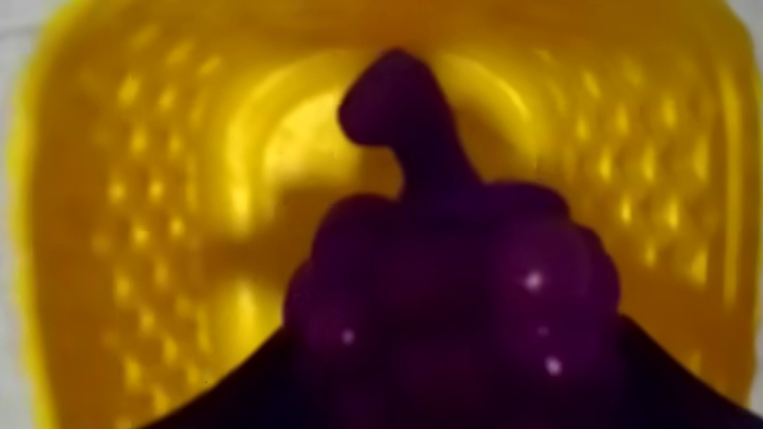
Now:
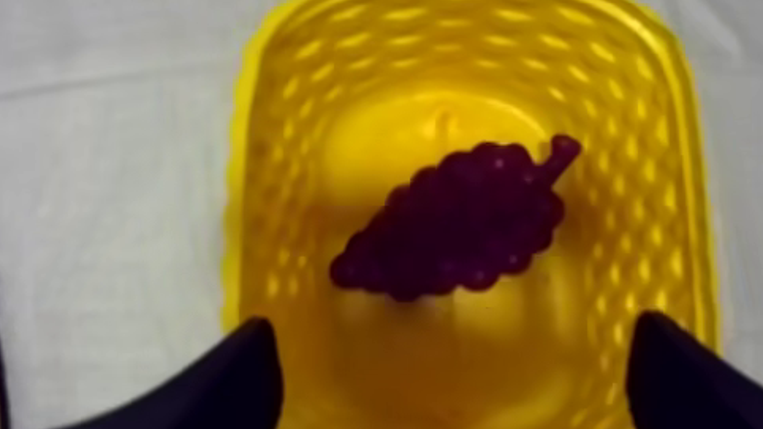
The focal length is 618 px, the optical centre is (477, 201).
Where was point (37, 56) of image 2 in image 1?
out of view
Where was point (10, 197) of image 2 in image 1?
out of view
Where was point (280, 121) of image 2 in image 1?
[121, 150]
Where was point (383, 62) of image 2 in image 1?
[281, 24]
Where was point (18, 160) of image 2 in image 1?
out of view
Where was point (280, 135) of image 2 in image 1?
[124, 170]
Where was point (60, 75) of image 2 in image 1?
out of view
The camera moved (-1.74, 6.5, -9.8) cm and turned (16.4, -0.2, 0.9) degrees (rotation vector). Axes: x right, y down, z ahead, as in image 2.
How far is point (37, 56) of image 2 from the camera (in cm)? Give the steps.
In image 1: out of view, so can't triangulate
Depth: about 30.6 cm
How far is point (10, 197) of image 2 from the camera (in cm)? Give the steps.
In image 1: out of view, so can't triangulate
Depth: about 28.8 cm
